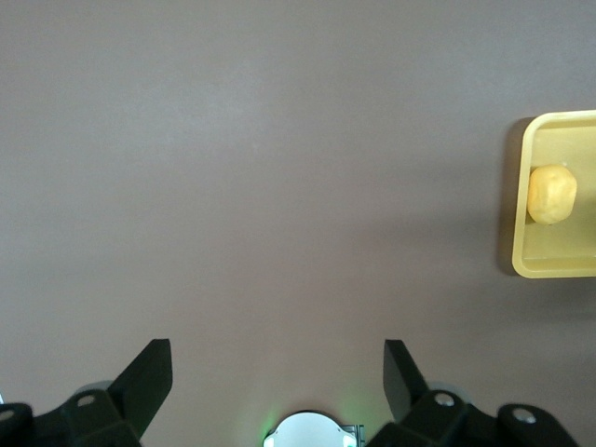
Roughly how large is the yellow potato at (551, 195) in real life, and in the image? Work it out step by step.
Real size ≈ 9.0 cm
Edges: (550, 223), (554, 165)
Apparent size = √((554 - 550)² + (223 - 165)²) = 58 px
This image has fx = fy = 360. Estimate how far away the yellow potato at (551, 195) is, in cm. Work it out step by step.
Distance = focal length · real size / apparent size = 360 · 9.0 / 58 = 55.9 cm
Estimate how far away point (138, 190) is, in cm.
63.3
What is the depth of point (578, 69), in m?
0.530
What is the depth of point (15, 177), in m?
0.646
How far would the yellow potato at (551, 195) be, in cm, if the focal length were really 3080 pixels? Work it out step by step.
Distance = focal length · real size / apparent size = 3080 · 9.0 / 58 = 477.9 cm
